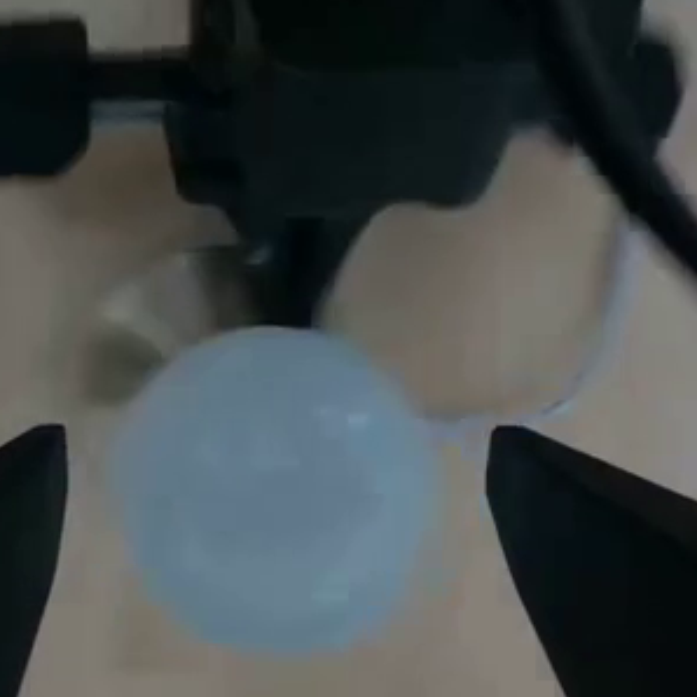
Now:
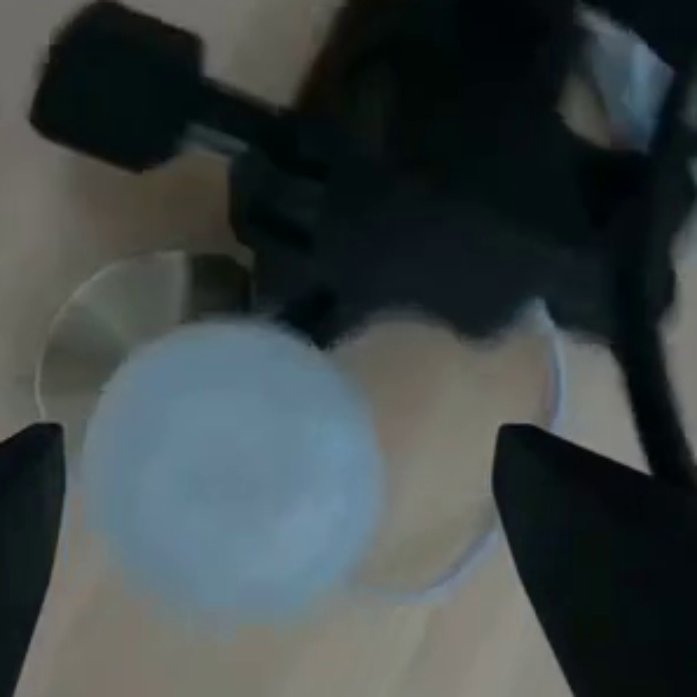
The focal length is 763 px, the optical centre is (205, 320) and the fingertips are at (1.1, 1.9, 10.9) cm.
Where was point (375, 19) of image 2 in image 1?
out of view
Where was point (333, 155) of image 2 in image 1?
[228, 75]
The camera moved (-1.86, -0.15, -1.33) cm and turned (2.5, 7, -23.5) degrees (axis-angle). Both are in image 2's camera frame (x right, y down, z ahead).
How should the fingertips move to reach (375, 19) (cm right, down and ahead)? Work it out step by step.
Match in image 1: out of view, so can't triangulate
Estimated depth ≈ 17.9 cm
Right of the camera = (x - centre x) * depth / focal length = (375 - 205) * 17.9 / 763 = 4.0 cm
Down from the camera = (y - centre y) * depth / focal length = (19 - 320) * 17.9 / 763 = -7.1 cm
Offset = (right, down, depth) - fingertips = (4.0, -7.1, 17.9) - (1.1, 1.9, 10.9) = (2.9, -9.0, 7.0) cm
Between the fingers? no
